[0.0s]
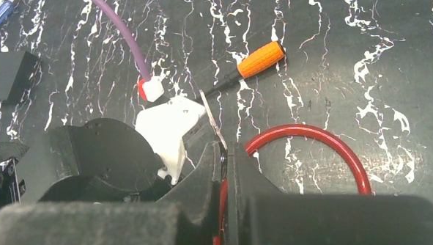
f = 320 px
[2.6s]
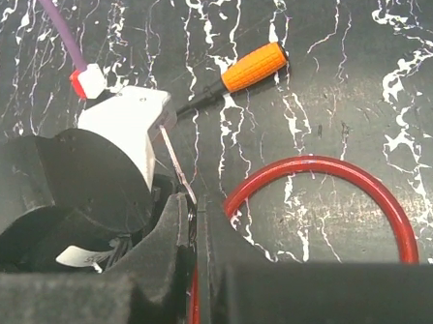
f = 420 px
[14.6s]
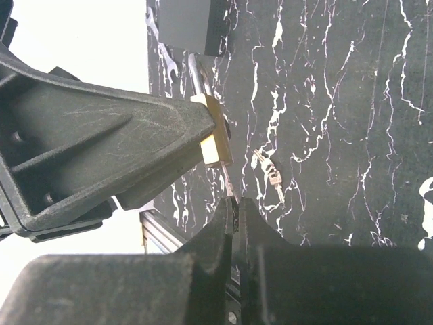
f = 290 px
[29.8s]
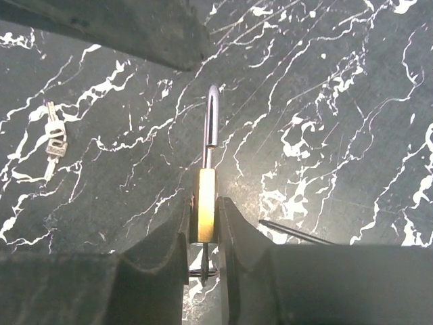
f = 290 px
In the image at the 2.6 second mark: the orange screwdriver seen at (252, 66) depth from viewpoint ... 393 millimetres.
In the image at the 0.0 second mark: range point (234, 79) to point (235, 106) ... 37 millimetres.
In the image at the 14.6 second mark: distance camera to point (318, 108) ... 304 millimetres.
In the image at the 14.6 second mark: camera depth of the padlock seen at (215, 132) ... 128 millimetres.
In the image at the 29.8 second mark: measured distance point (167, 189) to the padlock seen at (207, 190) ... 153 millimetres.
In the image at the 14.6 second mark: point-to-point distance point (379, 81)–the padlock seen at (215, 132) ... 198 millimetres.
